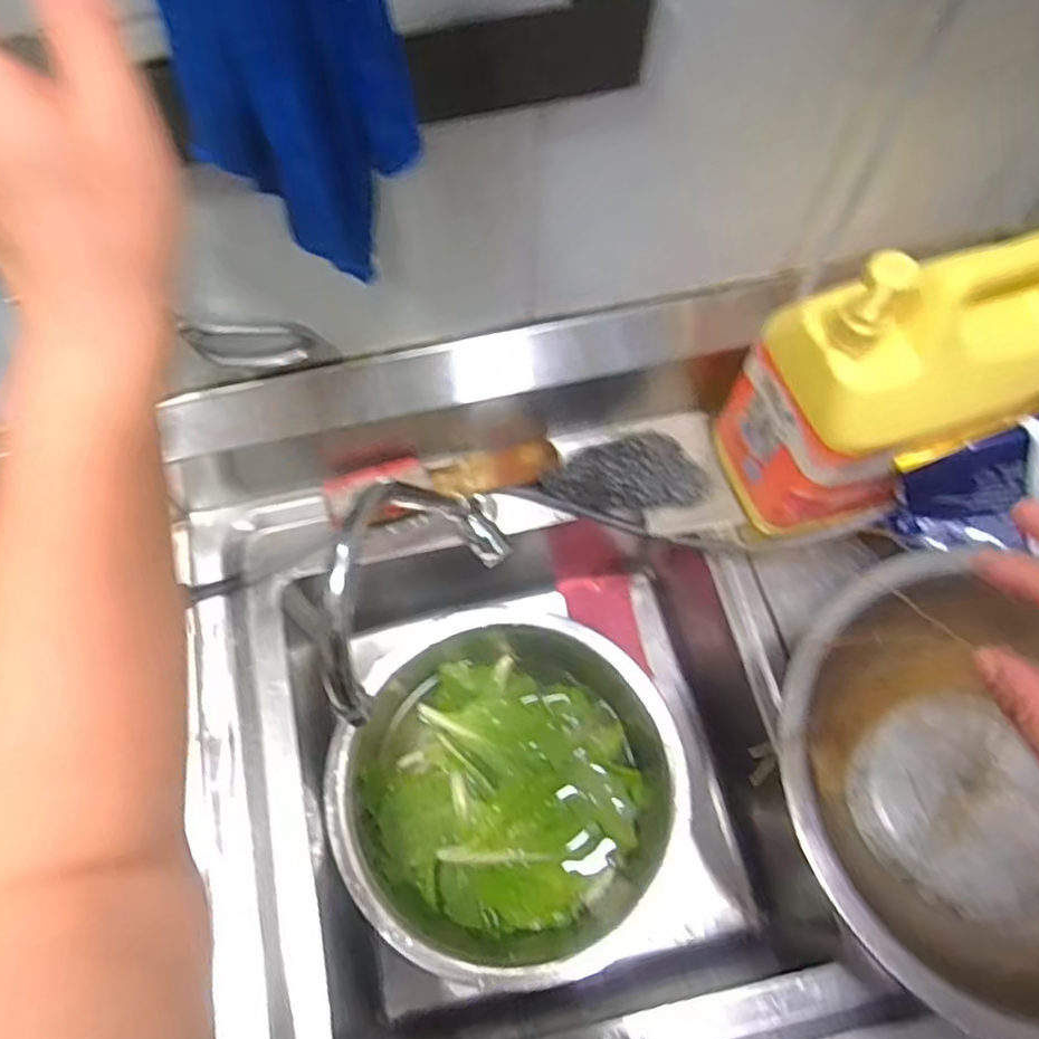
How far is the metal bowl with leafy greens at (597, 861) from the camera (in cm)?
77.3
